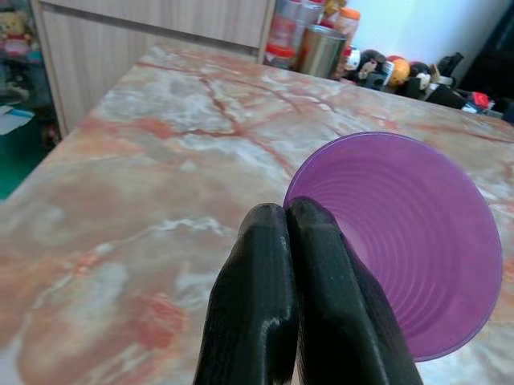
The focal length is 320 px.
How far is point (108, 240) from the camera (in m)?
0.280
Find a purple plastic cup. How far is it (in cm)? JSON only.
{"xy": [413, 216], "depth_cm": 14.4}
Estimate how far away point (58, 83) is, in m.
0.894
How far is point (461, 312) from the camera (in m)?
0.118
